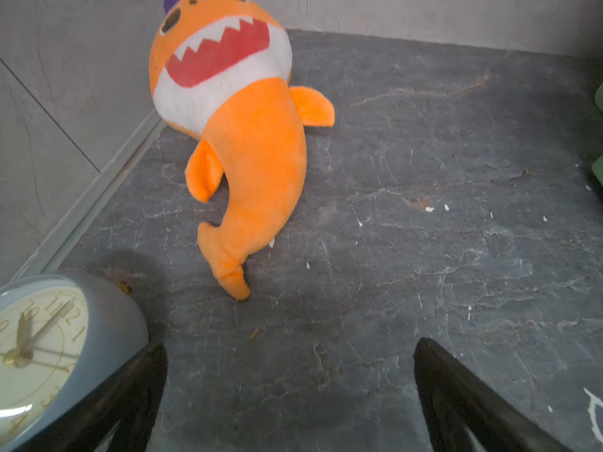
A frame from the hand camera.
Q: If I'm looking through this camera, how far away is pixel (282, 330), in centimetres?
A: 16.3 cm.
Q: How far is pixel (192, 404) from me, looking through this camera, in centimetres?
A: 14.4 cm.
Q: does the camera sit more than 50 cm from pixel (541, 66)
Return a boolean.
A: False
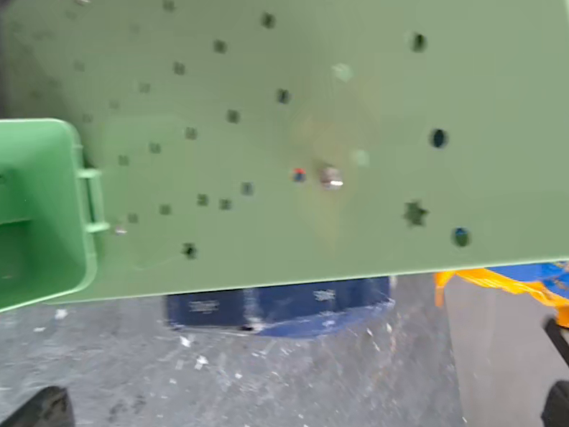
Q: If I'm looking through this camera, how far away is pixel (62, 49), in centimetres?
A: 30.2 cm.
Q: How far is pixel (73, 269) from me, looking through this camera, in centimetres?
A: 28.3 cm.
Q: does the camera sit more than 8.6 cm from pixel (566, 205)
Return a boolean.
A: True
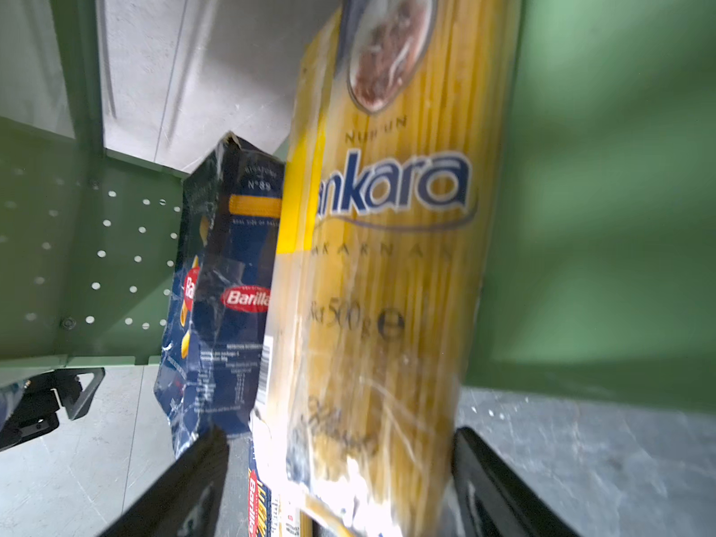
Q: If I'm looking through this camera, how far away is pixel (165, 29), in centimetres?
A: 30.0 cm.
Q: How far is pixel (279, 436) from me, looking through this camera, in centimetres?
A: 15.1 cm.
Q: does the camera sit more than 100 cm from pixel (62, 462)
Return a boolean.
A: False
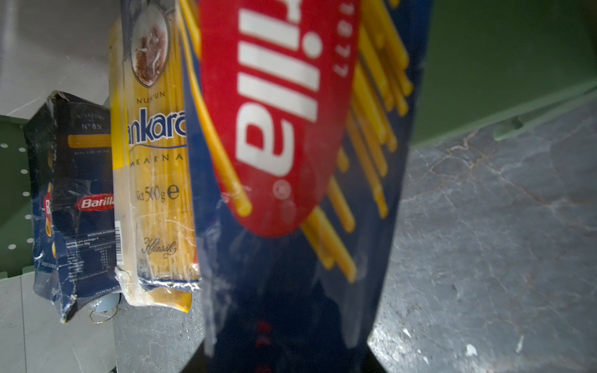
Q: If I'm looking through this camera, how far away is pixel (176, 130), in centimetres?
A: 14.4 cm.
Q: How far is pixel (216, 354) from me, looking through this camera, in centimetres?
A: 5.4 cm.
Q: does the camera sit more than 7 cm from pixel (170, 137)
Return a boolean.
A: True
